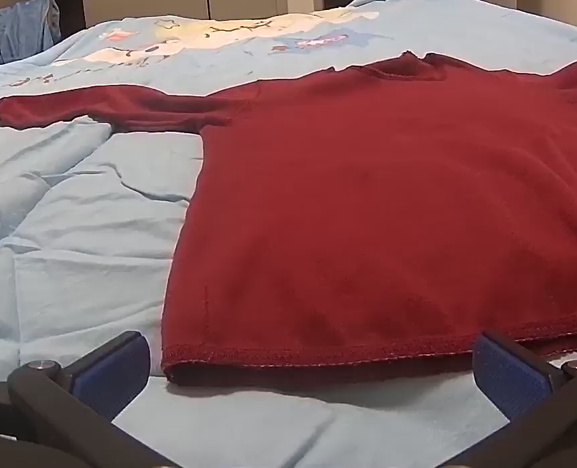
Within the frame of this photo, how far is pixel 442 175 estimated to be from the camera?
338mm

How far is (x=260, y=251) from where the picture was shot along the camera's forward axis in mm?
290

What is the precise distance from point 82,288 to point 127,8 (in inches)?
122.35

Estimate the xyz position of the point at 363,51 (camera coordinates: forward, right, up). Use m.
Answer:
(0.863, 0.134, 0.333)

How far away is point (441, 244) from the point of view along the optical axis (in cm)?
28.3

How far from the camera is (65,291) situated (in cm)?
28.4

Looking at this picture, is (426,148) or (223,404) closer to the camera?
(223,404)

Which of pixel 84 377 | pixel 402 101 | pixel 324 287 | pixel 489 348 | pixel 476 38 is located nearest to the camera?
pixel 84 377

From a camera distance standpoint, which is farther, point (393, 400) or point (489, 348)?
point (393, 400)

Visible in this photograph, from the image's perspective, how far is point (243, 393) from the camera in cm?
23.6

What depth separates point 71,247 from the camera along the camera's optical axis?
0.321 m

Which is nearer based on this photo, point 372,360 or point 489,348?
point 489,348

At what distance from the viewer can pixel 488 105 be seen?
500 mm

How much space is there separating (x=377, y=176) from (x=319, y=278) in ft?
0.377

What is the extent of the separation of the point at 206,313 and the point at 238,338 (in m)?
0.022

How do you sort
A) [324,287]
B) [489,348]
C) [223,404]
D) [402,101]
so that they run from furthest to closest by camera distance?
[402,101], [324,287], [223,404], [489,348]

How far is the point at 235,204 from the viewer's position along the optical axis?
1.118 ft

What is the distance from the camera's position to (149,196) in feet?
1.281

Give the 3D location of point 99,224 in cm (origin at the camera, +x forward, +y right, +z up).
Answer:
(34.7, -13.8, 0.6)

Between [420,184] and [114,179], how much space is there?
0.256 meters

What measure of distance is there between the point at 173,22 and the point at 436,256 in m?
1.761

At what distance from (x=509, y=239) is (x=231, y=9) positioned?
3.026 m

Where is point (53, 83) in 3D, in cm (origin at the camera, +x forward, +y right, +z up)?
(103.8, -55.2, 34.5)
